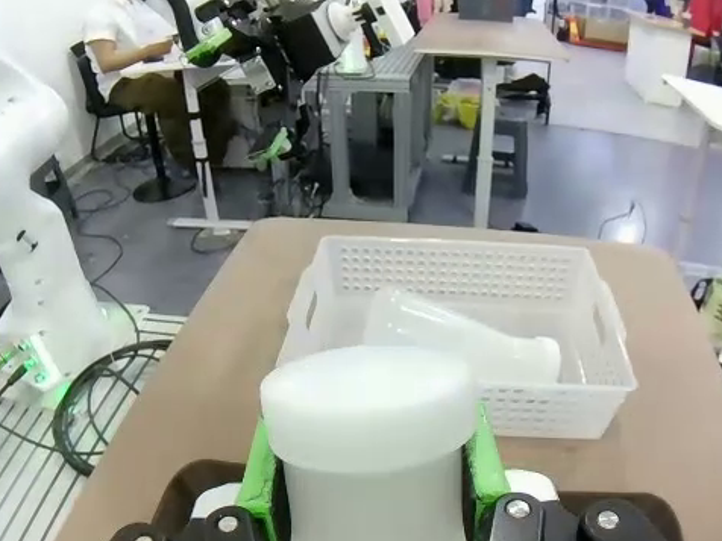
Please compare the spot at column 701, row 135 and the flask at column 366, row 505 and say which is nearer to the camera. flask at column 366, row 505
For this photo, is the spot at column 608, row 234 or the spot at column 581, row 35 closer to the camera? spot at column 608, row 234
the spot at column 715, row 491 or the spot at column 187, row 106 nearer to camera spot at column 715, row 491
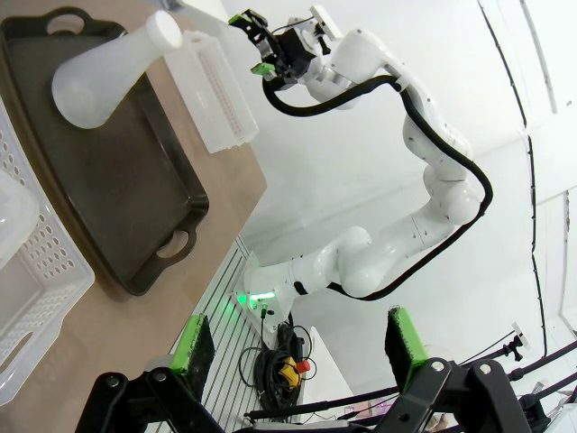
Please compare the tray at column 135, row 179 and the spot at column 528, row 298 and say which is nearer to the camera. tray at column 135, row 179
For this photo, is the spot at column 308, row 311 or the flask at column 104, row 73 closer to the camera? flask at column 104, row 73
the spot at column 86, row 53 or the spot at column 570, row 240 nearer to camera spot at column 86, row 53
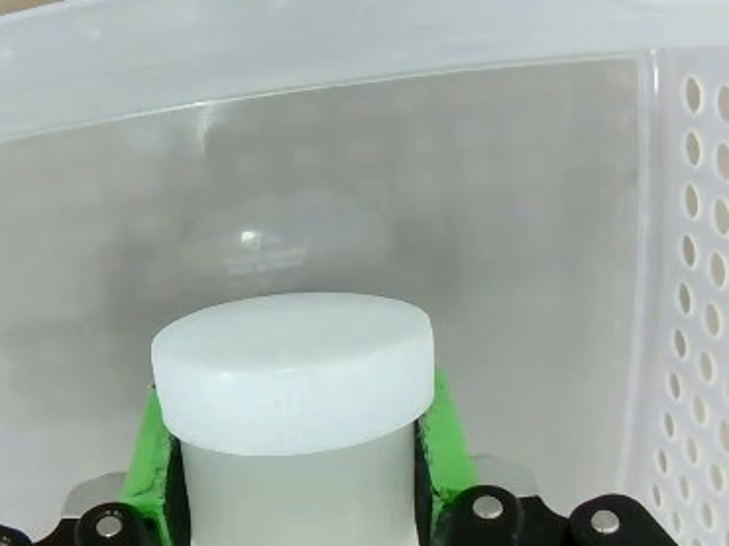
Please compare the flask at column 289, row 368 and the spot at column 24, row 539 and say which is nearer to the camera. spot at column 24, row 539
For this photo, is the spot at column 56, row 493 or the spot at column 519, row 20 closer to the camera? spot at column 519, row 20
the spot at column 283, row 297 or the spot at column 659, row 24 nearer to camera spot at column 659, row 24
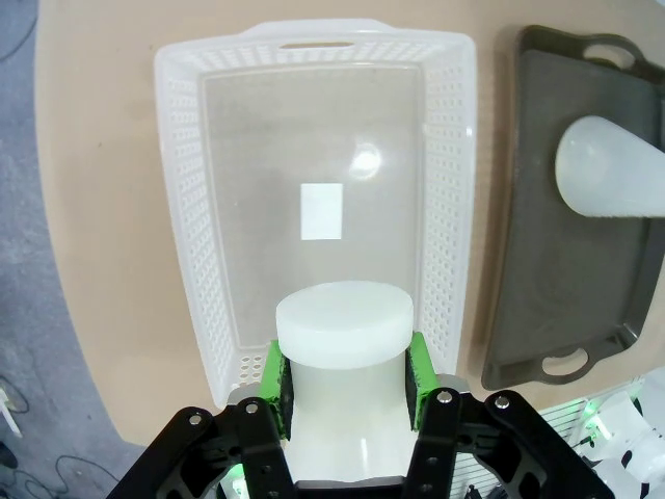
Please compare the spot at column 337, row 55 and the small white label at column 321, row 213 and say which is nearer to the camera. spot at column 337, row 55
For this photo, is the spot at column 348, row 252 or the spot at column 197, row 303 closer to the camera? spot at column 197, row 303
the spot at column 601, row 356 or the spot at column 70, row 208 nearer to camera spot at column 70, row 208
